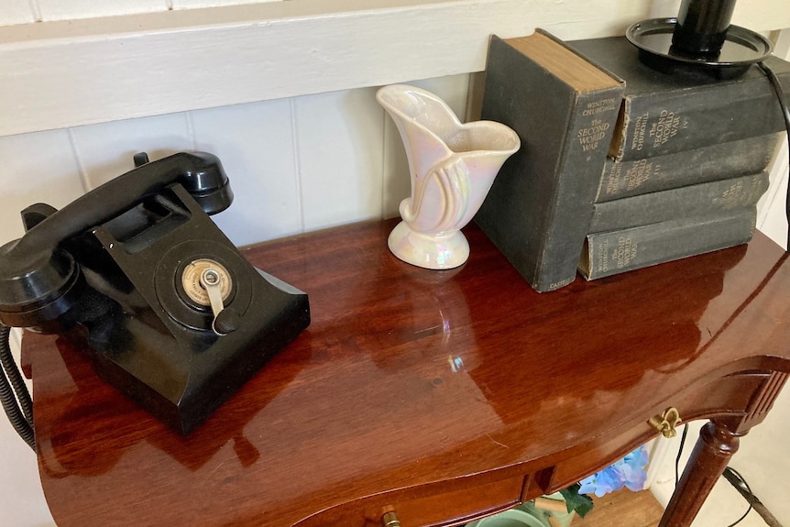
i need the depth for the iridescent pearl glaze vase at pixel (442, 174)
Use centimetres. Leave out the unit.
88.0
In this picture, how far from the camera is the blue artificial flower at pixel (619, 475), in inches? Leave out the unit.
49.9
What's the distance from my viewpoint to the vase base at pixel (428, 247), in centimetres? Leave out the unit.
95.0
